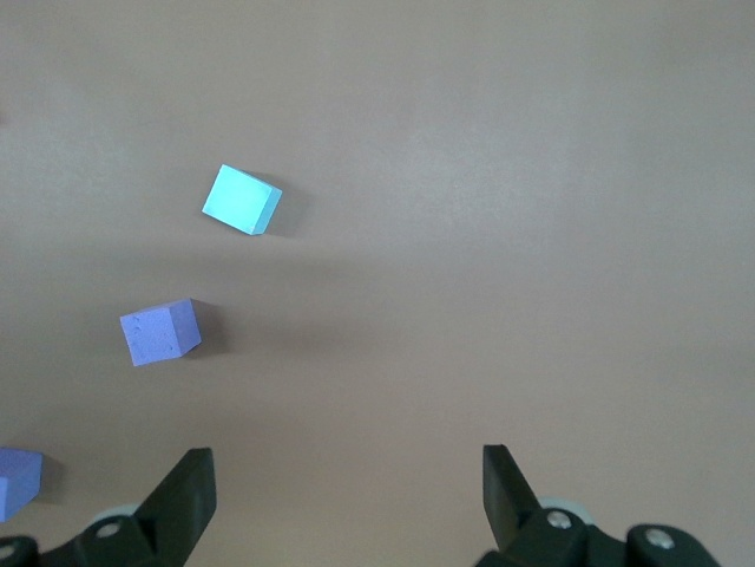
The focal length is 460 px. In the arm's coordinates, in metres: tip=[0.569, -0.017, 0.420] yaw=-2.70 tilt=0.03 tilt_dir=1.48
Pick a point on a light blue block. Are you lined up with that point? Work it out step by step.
Light blue block: pixel (242, 201)
Going straight down, the gripper lands at: (373, 285)
Error right in the picture ≈ -0.145 m
Error up in the picture ≈ 0.106 m
Picture right, in the arm's axes = (cos(yaw), sin(yaw)) = (cos(-2.70), sin(-2.70)) = (-0.904, -0.427)
Picture up, in the arm's axes = (-sin(yaw), cos(yaw)) = (0.427, -0.904)
Move = error right · picture right + error up · picture up = -0.145 · (-0.904, -0.427) + 0.106 · (0.427, -0.904) = (0.176, -0.034) m
Goal = tip + move = (0.569, -0.017) + (0.176, -0.034) = (0.745, -0.051) m
Distance to move = √(0.176² + (-0.034)²) = 0.179 m
Lined up (within 0.02 m)? 0.179 ≥ 0.02, so no
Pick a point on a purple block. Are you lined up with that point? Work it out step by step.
Purple block: pixel (161, 331)
Going straight down, the gripper lands at: (373, 285)
Error right in the picture ≈ -0.244 m
Error up in the picture ≈ -0.039 m
Picture right, in the arm's axes = (cos(yaw), sin(yaw)) = (cos(-2.70), sin(-2.70)) = (-0.904, -0.427)
Picture up, in the arm's axes = (-sin(yaw), cos(yaw)) = (0.427, -0.904)
Move = error right · picture right + error up · picture up = -0.244 · (-0.904, -0.427) + (-0.039) · (0.427, -0.904) = (0.204, 0.139) m
Goal = tip + move = (0.569, -0.017) + (0.204, 0.139) = (0.773, 0.122) m
Distance to move = √(0.204² + 0.139²) = 0.247 m
Lined up (within 0.02 m)? 0.247 ≥ 0.02, so no
